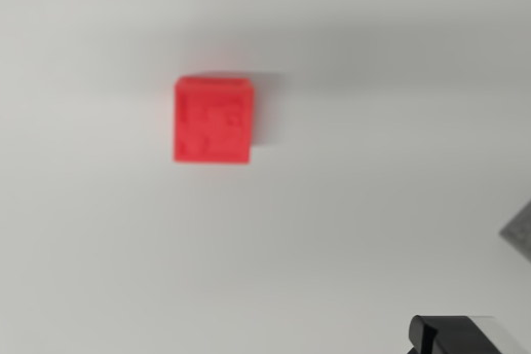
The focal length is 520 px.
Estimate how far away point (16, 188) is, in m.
0.425
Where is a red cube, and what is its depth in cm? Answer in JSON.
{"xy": [212, 105], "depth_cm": 35.5}
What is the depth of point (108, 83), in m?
0.401
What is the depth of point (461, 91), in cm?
39.8
